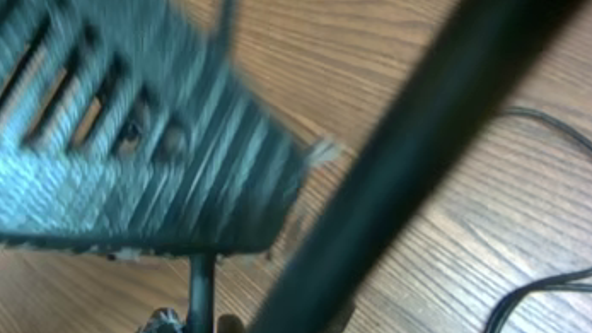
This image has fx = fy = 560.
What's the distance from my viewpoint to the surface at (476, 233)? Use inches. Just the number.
15.6

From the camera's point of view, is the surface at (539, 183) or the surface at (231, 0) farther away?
surface at (231, 0)

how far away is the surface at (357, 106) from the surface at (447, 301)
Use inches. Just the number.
6.1

